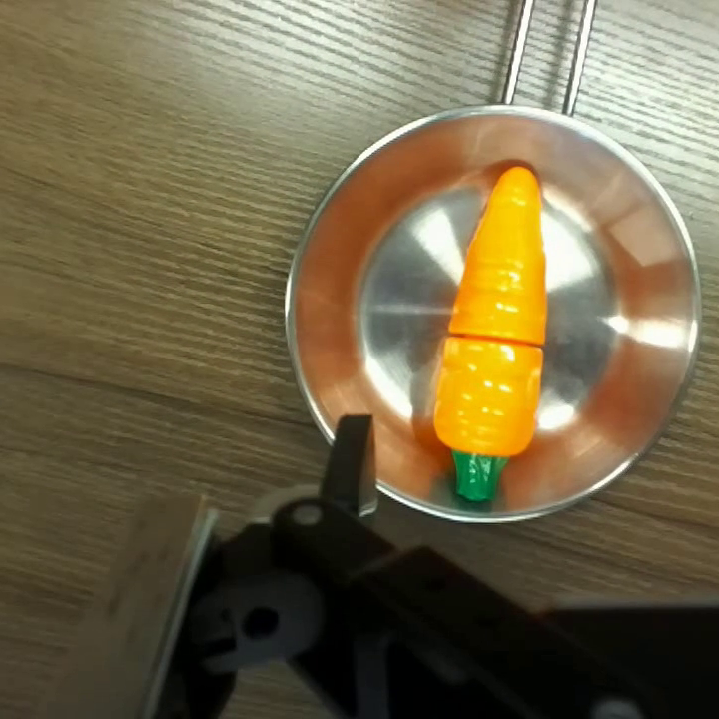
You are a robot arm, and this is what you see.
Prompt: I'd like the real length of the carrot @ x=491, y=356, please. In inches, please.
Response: 4.5

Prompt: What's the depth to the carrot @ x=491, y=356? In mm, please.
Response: 239

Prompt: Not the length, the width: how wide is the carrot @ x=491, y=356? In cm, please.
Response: 3.2

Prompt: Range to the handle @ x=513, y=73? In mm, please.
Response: 258

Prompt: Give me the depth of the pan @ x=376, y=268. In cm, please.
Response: 26.4

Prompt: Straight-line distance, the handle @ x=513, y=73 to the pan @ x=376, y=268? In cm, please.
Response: 8.4

